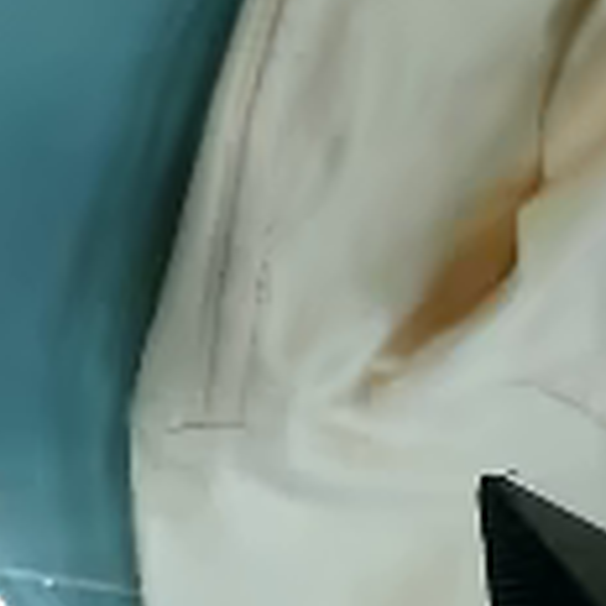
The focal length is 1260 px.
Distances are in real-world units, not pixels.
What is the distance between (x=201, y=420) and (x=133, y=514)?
21mm

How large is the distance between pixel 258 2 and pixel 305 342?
7.0 centimetres

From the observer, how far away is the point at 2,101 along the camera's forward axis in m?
0.16

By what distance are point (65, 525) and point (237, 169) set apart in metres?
0.07

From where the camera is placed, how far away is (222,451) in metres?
0.23

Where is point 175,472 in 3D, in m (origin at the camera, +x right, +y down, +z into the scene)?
(-0.023, 0.030, 0.222)

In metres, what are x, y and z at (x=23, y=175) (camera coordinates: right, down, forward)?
(-0.038, -0.017, 0.168)

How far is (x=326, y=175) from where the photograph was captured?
20.6 centimetres

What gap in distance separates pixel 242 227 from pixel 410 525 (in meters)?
0.11

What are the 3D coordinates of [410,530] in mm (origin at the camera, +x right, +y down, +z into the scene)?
(24, 52, 287)

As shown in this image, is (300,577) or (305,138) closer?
(305,138)

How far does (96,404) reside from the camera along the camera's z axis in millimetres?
199

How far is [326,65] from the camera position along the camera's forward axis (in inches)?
7.60

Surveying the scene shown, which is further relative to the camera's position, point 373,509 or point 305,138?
point 373,509

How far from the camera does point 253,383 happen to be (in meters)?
0.22

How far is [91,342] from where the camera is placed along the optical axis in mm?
191

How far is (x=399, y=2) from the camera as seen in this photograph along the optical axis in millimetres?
196

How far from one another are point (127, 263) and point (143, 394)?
0.088ft

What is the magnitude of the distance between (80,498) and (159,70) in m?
0.08

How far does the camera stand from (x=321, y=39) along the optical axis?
19.0cm
